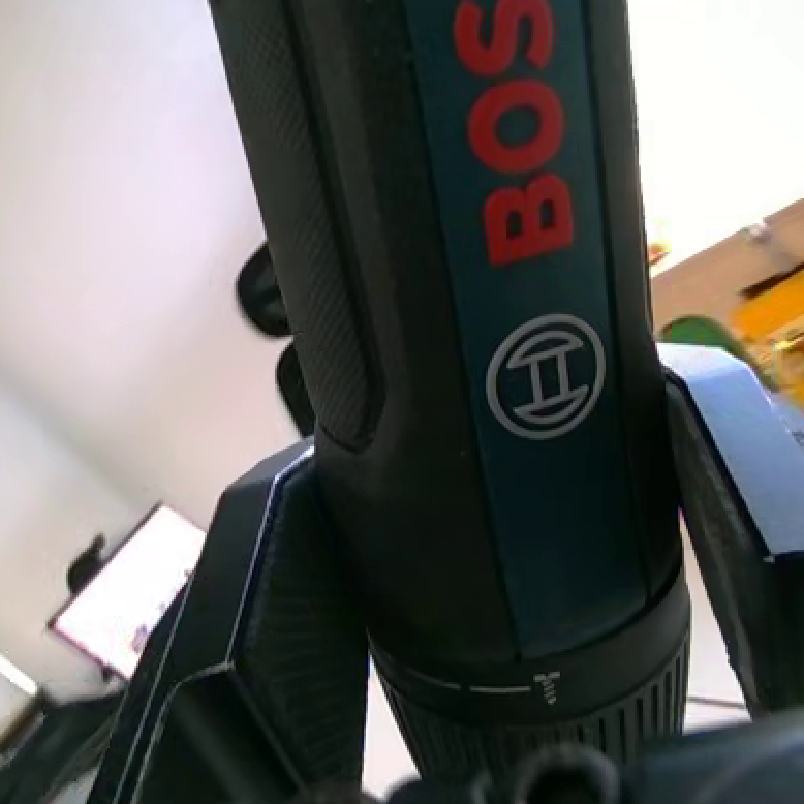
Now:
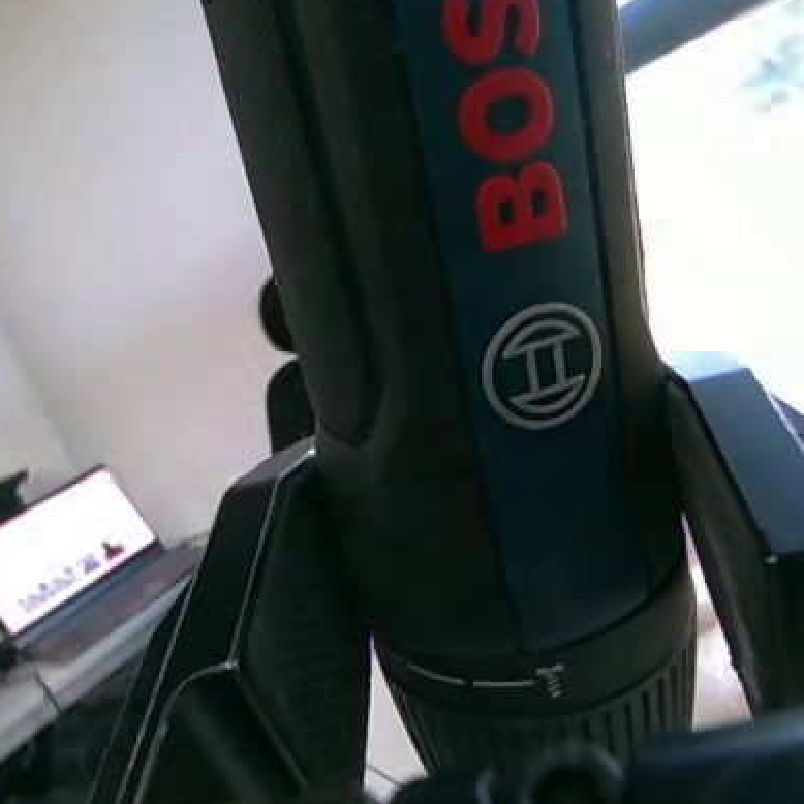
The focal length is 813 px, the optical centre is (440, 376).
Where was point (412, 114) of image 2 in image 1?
on the gripper
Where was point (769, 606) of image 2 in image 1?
on the gripper
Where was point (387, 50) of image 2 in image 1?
on the gripper
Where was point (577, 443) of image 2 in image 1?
on the gripper
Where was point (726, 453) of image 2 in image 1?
on the gripper
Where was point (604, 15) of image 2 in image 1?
on the gripper
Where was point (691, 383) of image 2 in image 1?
on the gripper
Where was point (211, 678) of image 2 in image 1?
on the gripper
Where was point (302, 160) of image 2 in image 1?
on the gripper
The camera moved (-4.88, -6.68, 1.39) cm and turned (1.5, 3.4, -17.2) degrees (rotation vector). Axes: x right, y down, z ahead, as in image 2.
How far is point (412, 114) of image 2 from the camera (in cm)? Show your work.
In image 1: it moves with the camera, so can't triangulate
Depth by eye ≈ 6.0 cm
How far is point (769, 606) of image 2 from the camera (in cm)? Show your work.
In image 1: it moves with the camera, so can't triangulate
Depth by eye ≈ 6.1 cm
